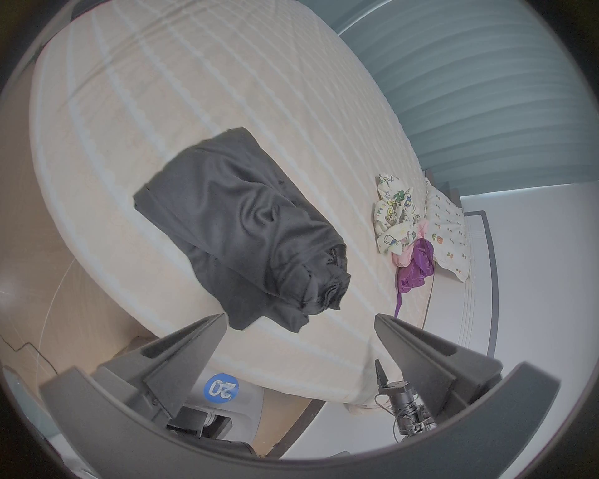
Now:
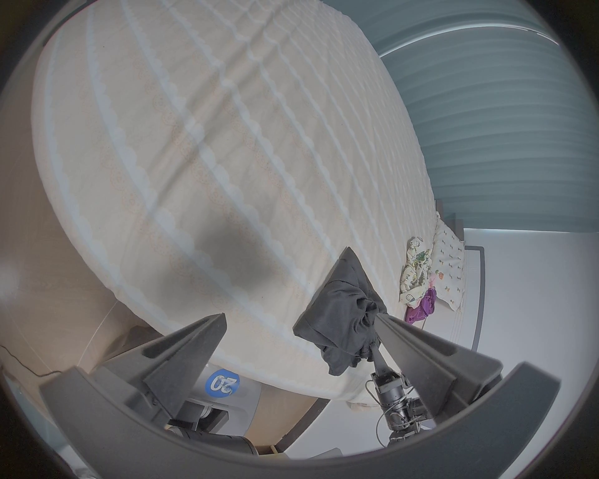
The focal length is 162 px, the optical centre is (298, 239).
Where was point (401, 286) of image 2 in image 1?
[376, 227]
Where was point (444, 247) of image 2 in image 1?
[439, 211]
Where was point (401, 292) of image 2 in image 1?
[378, 235]
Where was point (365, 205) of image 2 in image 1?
[279, 104]
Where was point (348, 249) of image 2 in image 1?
[240, 128]
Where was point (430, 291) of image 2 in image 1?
[424, 242]
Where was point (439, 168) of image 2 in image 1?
[420, 134]
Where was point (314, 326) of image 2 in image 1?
[155, 191]
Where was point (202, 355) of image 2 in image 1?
on the gripper
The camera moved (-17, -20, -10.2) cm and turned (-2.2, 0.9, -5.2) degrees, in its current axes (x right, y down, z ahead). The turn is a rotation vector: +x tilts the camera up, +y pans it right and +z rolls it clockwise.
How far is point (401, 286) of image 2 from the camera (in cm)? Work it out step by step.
In image 1: (376, 227)
Lens distortion: too large to triangulate
Depth ~ 52.3 cm
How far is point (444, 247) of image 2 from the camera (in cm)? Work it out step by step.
In image 1: (439, 211)
Lens distortion: too large to triangulate
Depth ~ 98.9 cm
